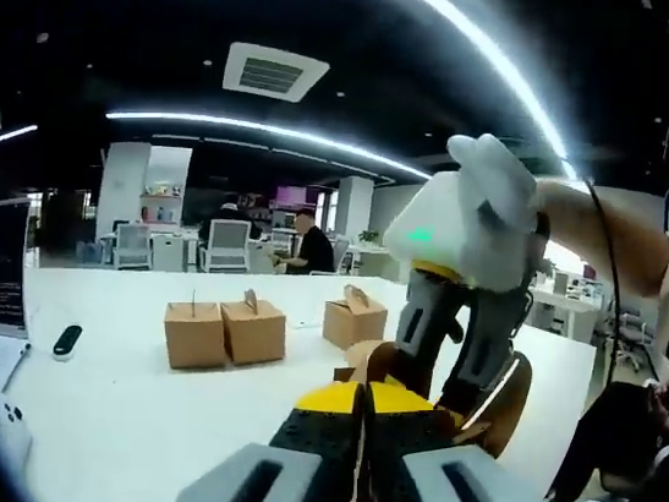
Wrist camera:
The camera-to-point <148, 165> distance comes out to 3.04 m.
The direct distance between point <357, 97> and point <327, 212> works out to 3.79 m.
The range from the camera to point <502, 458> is 0.18 m.
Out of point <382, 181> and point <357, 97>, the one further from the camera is point <382, 181>.
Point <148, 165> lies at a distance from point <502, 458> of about 4.46 m.
